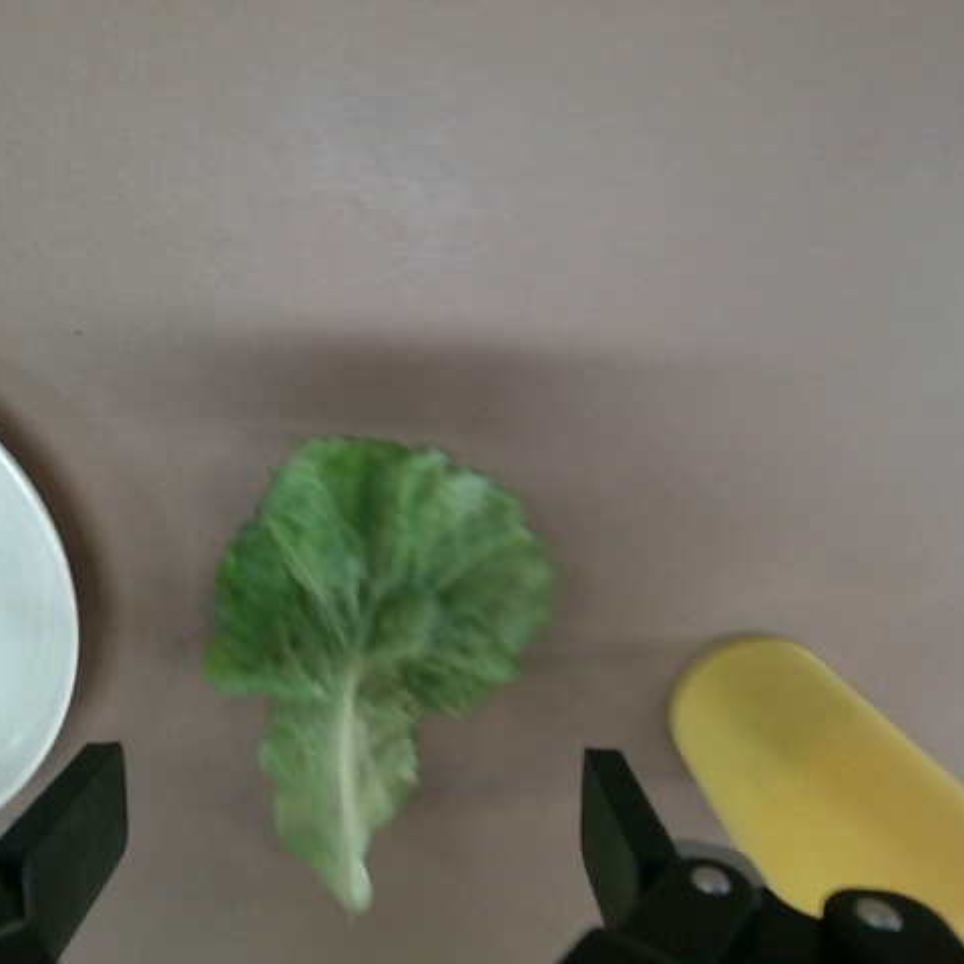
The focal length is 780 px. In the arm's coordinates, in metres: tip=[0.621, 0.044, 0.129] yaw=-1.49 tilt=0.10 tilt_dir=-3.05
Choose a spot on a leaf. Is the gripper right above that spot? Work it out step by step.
Leaf: at (372, 625)
Spot straight below the gripper: (378, 584)
Error right in the image ~ -0.002 m
Error up in the image ~ -0.014 m
Image right, in the arm's axes = (cos(yaw), sin(yaw)) = (cos(-1.49), sin(-1.49)) = (0.081, -0.997)
Image up, in the arm's axes = (-sin(yaw), cos(yaw)) = (0.997, 0.081)
Move = error right * image right + error up * image up = -0.002 * (0.081, -0.997) + (-0.014) * (0.997, 0.081) = (-0.014, 0.001) m
Goal = tip + move = (0.621, 0.044) + (-0.014, 0.001) = (0.607, 0.045) m
Length of the move = sqrt((-0.014)**2 + 0.001**2) = 0.014 m
Lined up (within 0.02 m)? 0.014 < 0.02, so yes
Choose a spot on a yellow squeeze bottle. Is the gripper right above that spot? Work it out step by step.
Yellow squeeze bottle: at (840, 802)
Spot straight below the gripper: (378, 584)
Error right in the image ~ 0.130 m
Error up in the image ~ -0.040 m
Image right, in the arm's axes = (cos(yaw), sin(yaw)) = (cos(-1.49), sin(-1.49)) = (0.081, -0.997)
Image up, in the arm's axes = (-sin(yaw), cos(yaw)) = (0.997, 0.081)
Move = error right * image right + error up * image up = 0.130 * (0.081, -0.997) + (-0.040) * (0.997, 0.081) = (-0.029, -0.133) m
Goal = tip + move = (0.621, 0.044) + (-0.029, -0.133) = (0.592, -0.089) m
Length of the move = sqrt((-0.029)**2 + (-0.133)**2) = 0.136 m
Lined up (within 0.02 m)? 0.136 >= 0.02, so no
